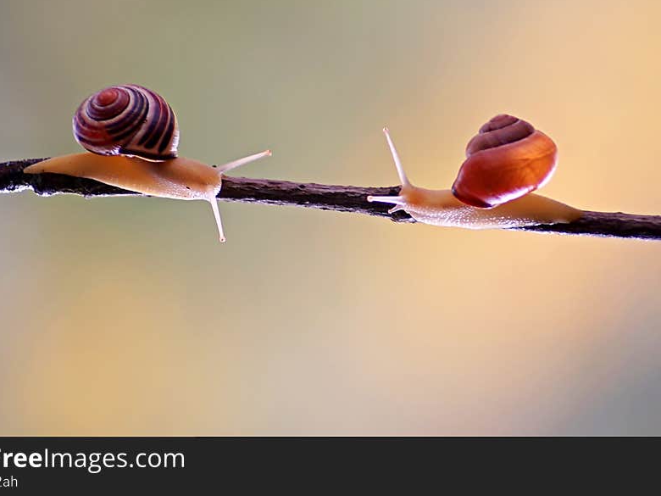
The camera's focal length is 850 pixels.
> How much distance separates the camera from the striped spiral shell seen at 127,124?
Approx. 16.5 cm.
> How long would the striped spiral shell seen at 127,124 be if I held it up to a ruler?
Approx. 2.1 cm.
